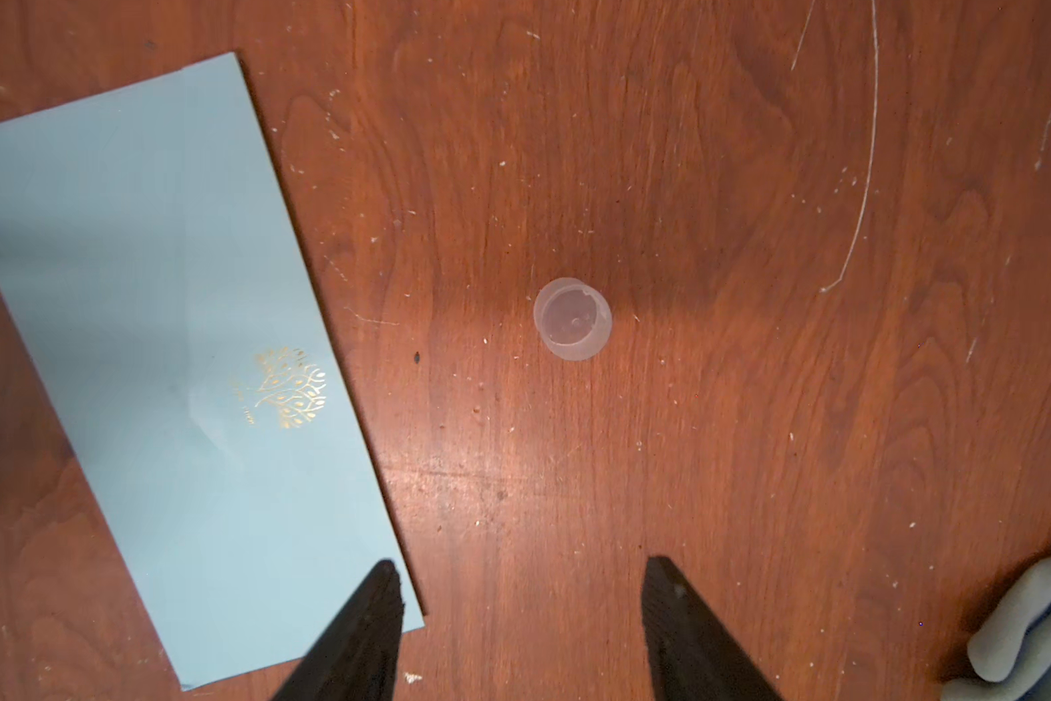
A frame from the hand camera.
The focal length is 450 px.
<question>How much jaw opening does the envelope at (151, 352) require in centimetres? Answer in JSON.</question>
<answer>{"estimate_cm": 11.2}</answer>
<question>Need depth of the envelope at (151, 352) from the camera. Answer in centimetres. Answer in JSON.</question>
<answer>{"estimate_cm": 17.3}</answer>
